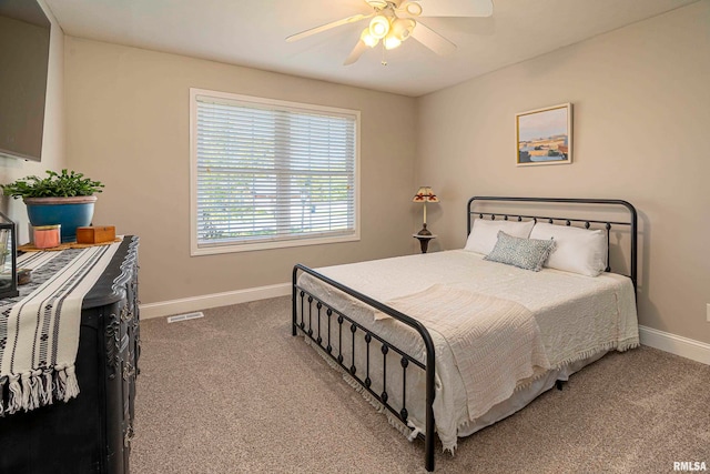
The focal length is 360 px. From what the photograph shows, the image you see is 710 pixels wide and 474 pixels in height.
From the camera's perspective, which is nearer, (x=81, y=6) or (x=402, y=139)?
(x=81, y=6)

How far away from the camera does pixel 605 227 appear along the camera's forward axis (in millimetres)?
3074

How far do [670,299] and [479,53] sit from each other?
2603 millimetres

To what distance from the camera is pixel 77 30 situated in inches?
116

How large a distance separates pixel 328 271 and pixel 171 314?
1.79 m

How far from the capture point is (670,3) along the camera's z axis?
2541 millimetres

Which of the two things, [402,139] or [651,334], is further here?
[402,139]

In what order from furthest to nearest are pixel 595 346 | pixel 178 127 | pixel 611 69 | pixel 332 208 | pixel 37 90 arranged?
1. pixel 332 208
2. pixel 178 127
3. pixel 611 69
4. pixel 595 346
5. pixel 37 90

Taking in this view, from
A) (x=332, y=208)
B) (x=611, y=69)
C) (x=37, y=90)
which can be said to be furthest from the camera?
(x=332, y=208)

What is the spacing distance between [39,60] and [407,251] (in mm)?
4216

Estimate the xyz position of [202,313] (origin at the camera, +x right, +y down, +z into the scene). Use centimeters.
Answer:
(-153, 77, 361)

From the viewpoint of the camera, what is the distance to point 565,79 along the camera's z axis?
3277 millimetres

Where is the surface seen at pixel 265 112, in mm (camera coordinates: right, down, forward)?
(-985, -1370, 3975)

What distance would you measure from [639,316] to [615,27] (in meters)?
2.34

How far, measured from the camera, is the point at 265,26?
2846 mm

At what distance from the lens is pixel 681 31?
102 inches

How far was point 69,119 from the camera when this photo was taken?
3.08 meters

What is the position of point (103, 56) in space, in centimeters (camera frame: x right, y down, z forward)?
(-220, -159, 316)

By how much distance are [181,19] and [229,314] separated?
2.57m

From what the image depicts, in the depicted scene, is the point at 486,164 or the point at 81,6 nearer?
the point at 81,6

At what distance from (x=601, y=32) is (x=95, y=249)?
3.93m

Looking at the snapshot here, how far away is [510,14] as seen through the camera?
267 centimetres

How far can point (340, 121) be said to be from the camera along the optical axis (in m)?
4.48
